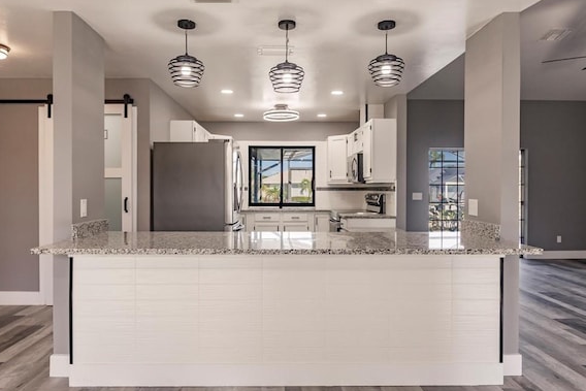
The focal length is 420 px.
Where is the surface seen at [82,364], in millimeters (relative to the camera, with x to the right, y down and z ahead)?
(-1286, 1031, 2500)

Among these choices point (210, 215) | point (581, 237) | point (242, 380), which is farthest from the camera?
point (581, 237)

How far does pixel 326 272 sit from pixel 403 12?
174 cm

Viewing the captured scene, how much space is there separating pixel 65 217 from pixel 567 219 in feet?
24.0

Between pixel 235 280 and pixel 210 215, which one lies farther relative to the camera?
pixel 210 215

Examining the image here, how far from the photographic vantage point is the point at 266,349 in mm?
2532

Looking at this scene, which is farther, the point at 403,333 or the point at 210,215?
the point at 210,215

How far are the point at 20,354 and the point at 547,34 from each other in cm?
541

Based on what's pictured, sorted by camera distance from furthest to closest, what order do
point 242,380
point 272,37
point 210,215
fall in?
1. point 210,215
2. point 272,37
3. point 242,380

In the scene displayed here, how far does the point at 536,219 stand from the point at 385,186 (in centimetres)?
278

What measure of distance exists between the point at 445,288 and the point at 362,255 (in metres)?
0.54

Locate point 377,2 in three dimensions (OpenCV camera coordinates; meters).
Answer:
(0.51, -1.18, 2.55)

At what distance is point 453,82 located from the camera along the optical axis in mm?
5784

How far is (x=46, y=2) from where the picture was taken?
8.16 feet

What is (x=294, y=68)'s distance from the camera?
8.76ft

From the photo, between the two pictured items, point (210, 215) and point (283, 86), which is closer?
point (283, 86)

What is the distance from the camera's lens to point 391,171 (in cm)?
506

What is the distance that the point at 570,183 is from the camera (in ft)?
22.7

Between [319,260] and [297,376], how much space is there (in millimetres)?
713

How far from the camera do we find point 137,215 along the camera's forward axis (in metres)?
4.15

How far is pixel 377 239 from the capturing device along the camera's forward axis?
8.89ft

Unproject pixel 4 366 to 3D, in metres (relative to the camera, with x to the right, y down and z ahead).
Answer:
(-1.97, 1.17, 2.79)

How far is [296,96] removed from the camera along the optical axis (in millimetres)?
5172
